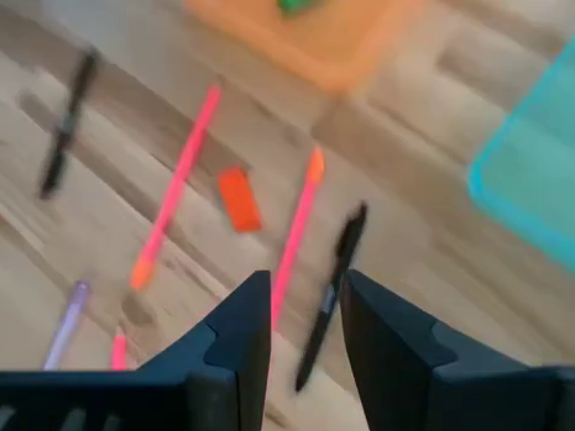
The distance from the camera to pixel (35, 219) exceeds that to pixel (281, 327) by 0.053 m.
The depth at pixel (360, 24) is 0.310 m.
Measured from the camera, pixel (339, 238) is 0.296 m away.
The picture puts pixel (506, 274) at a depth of 0.272 m.
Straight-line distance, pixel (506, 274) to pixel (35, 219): 0.385 m.
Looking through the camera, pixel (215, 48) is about 0.332 m away.
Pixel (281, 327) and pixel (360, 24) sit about 0.239 m from each other.
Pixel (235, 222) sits 0.309 m from the camera.
